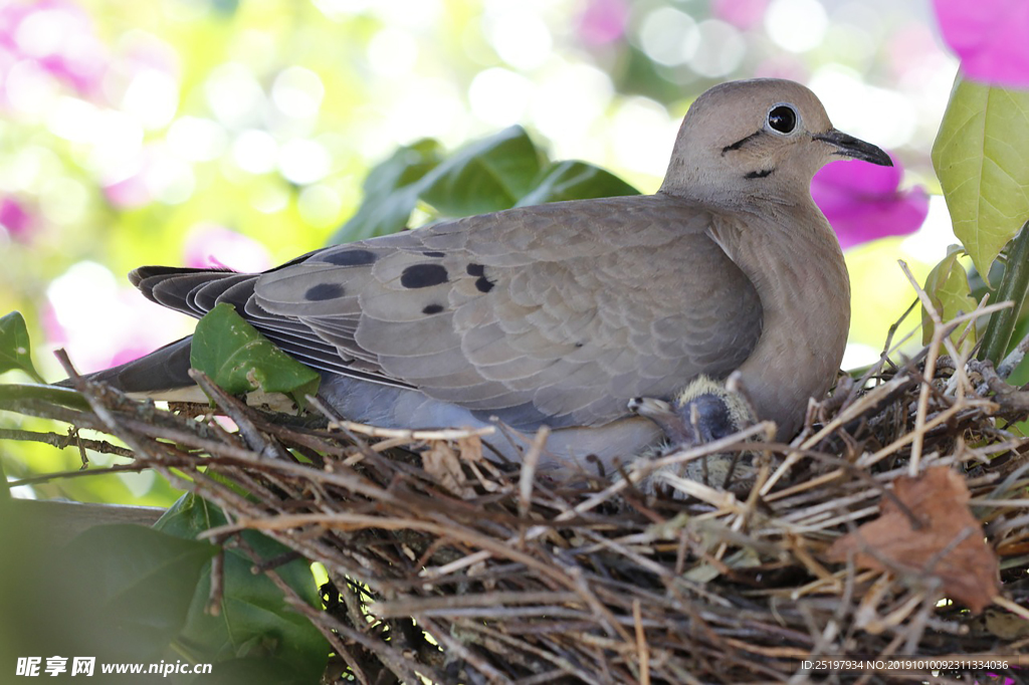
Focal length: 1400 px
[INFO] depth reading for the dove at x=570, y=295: 30 cm
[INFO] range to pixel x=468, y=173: 37 cm
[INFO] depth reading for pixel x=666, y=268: 31 cm
